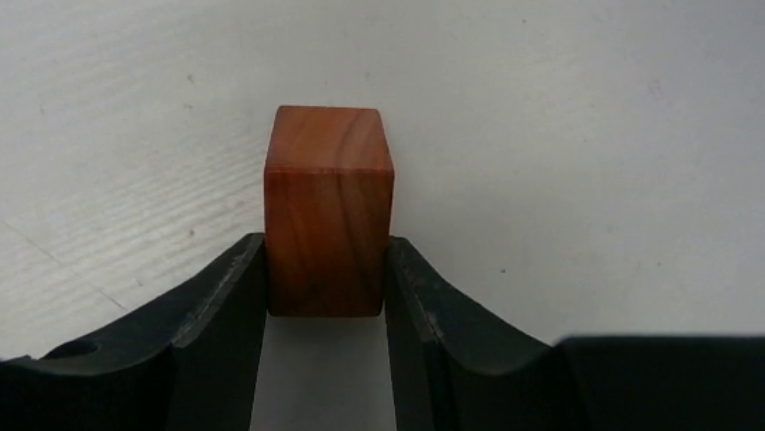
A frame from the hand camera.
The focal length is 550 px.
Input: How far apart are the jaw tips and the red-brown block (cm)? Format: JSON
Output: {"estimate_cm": 3.1}
